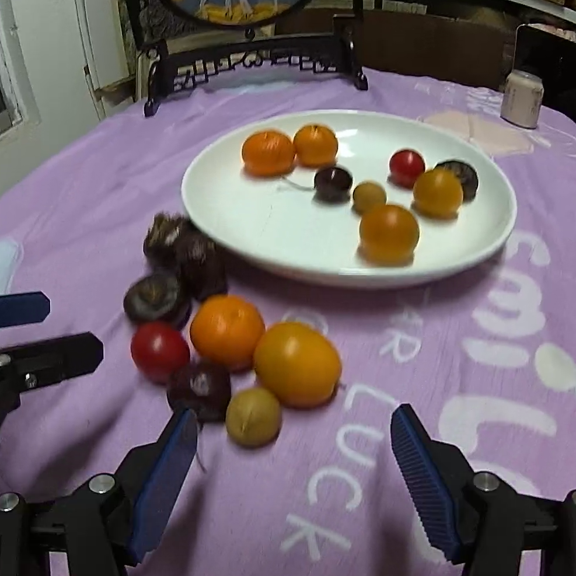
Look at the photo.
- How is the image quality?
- The image is a little soft and grainy, but the main objects are clear.
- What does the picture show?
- Black gripper jaws reach toward a cluster of small fruits and dark round items on a purple tablecloth, with a white plate of similar items behind them.
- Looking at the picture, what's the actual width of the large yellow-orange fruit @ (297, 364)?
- 42 millimeters
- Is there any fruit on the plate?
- Yes, several pieces.
